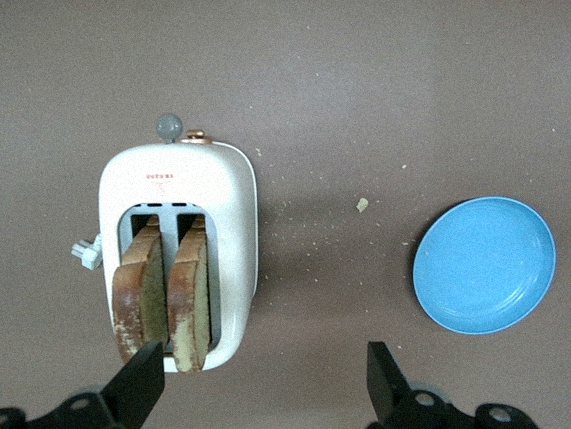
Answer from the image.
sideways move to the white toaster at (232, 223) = 0.040 meters left.
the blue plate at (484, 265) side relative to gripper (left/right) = Right.
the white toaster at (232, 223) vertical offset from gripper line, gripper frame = 0.044 meters up.
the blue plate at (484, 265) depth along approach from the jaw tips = 0.323 meters.
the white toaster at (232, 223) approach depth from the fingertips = 0.153 meters.
